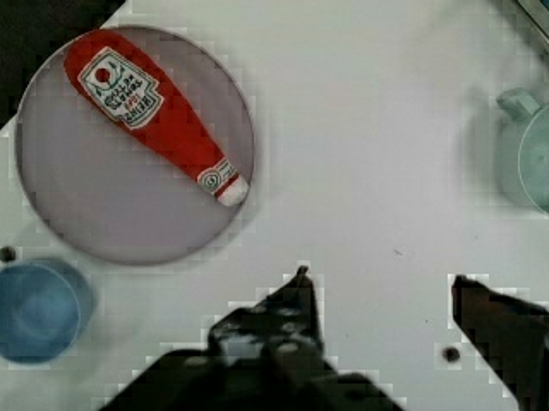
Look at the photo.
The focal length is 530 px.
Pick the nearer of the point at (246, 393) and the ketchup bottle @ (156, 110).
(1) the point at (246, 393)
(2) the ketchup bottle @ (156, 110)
(1)
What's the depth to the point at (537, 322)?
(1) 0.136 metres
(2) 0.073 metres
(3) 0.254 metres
(1)
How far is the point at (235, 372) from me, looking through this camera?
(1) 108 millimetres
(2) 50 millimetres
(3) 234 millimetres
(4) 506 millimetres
(1)
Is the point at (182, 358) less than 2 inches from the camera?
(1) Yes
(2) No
(2)
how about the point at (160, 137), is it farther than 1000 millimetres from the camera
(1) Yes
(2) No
(2)
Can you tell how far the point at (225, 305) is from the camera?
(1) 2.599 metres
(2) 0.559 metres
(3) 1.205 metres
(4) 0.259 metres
(2)
